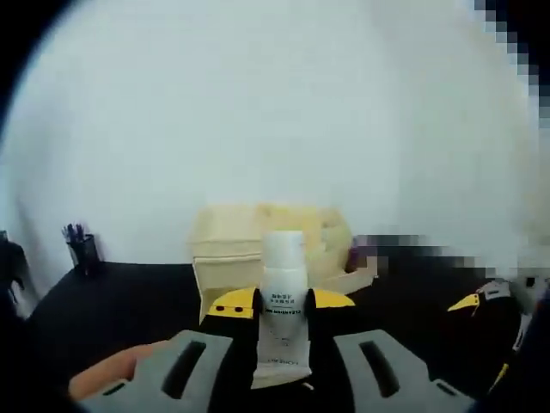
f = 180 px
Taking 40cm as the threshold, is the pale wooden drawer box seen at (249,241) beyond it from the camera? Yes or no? No.
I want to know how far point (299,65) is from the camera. 41.2cm.
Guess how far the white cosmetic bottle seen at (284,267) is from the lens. 11.4cm.
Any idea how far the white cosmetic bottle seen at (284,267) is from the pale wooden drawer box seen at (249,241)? 13.4cm.
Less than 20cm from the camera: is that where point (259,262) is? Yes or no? No.
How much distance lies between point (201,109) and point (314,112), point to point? 30.4cm.
